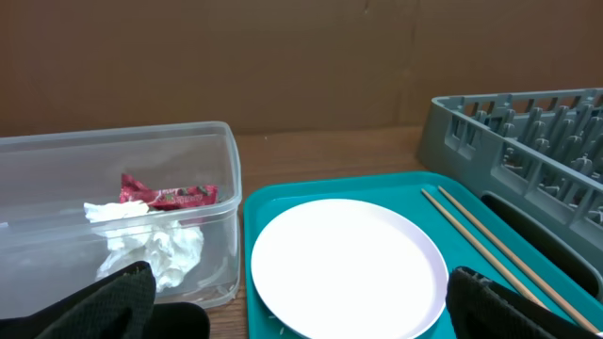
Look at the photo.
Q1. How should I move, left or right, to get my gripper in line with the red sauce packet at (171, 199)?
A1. left

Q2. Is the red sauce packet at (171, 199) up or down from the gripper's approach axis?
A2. down

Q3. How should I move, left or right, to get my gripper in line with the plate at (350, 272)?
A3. right

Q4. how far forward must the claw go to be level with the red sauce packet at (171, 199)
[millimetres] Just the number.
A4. 221

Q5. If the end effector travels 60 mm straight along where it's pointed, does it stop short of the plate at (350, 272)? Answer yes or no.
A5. yes

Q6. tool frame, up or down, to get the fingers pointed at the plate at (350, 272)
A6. down

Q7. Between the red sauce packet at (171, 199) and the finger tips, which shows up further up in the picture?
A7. the red sauce packet at (171, 199)

